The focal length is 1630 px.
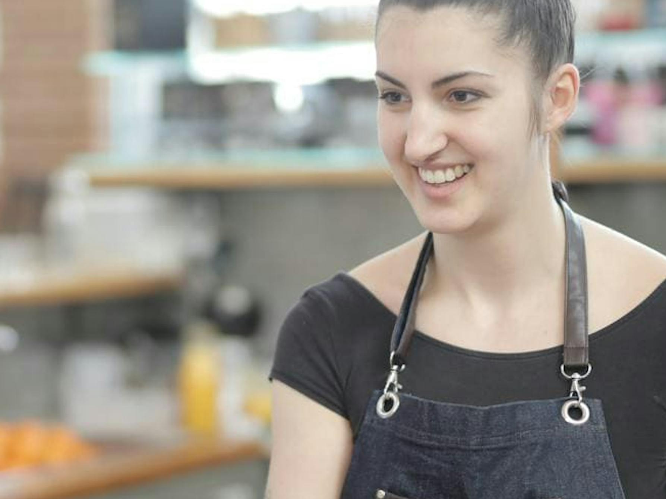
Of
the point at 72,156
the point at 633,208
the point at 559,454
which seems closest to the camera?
the point at 559,454

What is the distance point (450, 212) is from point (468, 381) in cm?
19

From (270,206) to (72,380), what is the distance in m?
0.89

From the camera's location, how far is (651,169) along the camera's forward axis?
439 centimetres

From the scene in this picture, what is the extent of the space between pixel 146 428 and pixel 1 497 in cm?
111

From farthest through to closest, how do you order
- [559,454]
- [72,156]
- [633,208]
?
1. [72,156]
2. [633,208]
3. [559,454]

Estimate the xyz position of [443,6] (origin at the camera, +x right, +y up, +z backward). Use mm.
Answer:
(119, 263, -1779)

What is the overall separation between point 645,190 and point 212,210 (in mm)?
1433

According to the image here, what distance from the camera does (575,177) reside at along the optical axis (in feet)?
15.0

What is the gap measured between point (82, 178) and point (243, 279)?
0.63 meters

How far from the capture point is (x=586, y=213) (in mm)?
4842

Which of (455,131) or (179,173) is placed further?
(179,173)

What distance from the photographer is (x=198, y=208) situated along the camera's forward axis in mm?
5341

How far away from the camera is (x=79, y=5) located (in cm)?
576

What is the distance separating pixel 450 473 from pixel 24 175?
4.29 meters

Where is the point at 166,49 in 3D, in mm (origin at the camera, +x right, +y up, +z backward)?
(-514, 619, -5024)

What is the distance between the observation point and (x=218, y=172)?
501 centimetres

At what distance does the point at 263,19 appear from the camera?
16.5 feet

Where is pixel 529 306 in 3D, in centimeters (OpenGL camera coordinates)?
(22, -6, -184)

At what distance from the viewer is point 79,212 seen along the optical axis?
534 centimetres

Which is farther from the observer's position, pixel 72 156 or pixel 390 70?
pixel 72 156

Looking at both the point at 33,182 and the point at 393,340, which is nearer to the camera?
the point at 393,340

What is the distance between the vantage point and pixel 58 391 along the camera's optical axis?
5000 millimetres
